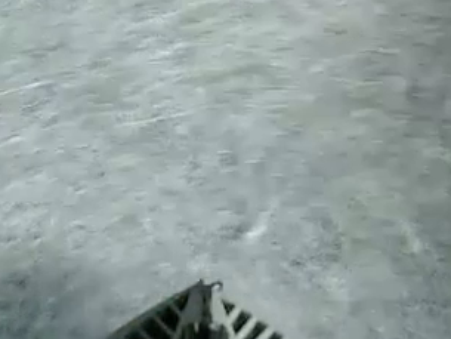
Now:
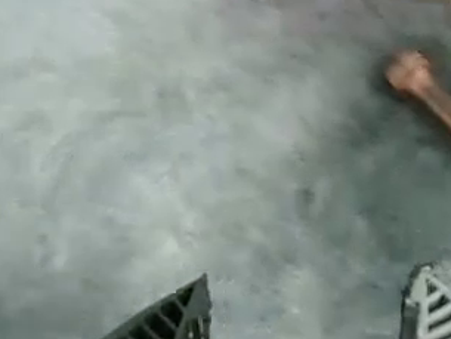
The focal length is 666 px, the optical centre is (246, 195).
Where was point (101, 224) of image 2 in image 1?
[285, 193]
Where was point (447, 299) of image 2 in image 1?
on the gripper
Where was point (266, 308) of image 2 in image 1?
out of view
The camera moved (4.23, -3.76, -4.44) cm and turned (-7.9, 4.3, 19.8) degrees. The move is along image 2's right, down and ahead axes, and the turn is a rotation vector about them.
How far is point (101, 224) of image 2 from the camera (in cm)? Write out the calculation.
In image 1: (285, 193)
Lens distortion: small
With the camera's turn undone = (285, 193) rotated by (7.9, -4.3, -19.8) degrees = (217, 98)
Parallax in y = 98 - 224 = -126 px
Pixels from centre = 98 - 195 = -97 px
Depth = (focal length * move down - pixels from centre * move ahead) / parallax = (666 * (-3.76) - (-97) * (-4.44)) / (-126) = (-2504.16 - 430.68) / (-126) = -2934.84 / (-126) = 23.3 cm
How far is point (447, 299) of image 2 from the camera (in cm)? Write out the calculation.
In image 1: it moves with the camera, so can't triangulate
Estimated depth ≈ 11.8 cm
